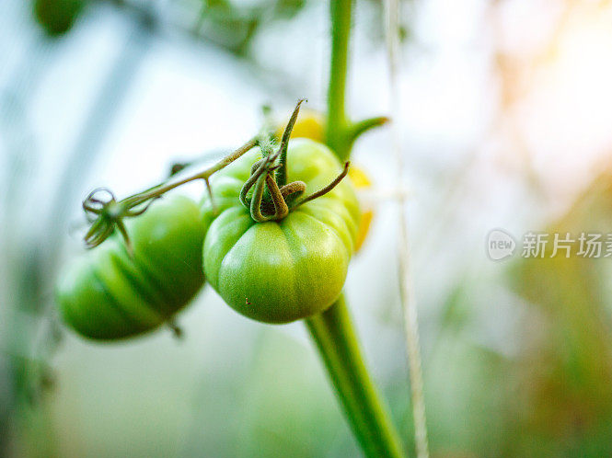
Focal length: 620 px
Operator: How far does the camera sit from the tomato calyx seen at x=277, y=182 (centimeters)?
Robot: Approx. 19.5 centimeters.
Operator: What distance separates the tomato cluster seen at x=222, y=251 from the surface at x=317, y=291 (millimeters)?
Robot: Approx. 34 millimeters.
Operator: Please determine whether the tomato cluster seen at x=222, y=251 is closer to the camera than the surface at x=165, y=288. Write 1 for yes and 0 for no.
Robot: 1
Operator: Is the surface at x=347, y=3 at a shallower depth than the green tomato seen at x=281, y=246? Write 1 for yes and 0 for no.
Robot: 0
